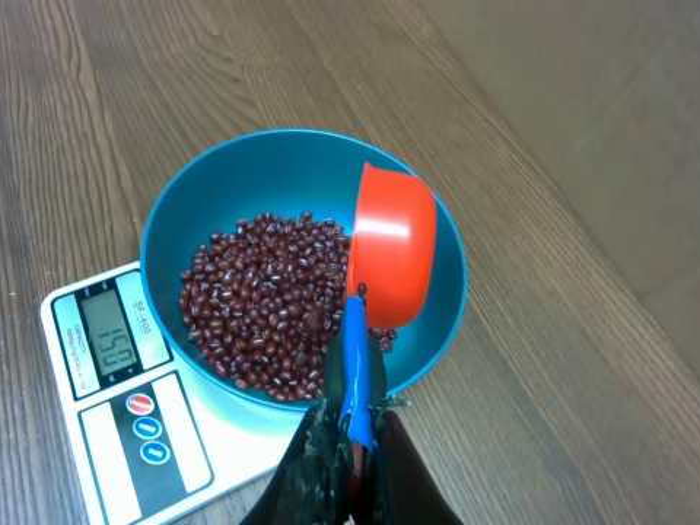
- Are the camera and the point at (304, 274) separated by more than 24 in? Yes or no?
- No
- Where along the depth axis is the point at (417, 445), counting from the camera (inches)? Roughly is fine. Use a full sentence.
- The point at (417, 445) lies at roughly 12 in from the camera.
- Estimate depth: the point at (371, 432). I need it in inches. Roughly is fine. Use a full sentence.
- From where the picture was taken, the point at (371, 432) is about 3 in away.
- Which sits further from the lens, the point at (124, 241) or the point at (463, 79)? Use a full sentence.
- For the point at (463, 79) versus the point at (124, 241), the deeper object is the point at (463, 79).
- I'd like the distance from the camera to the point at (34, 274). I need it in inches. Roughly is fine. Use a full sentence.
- The distance between the lens and the point at (34, 274) is 12 in.
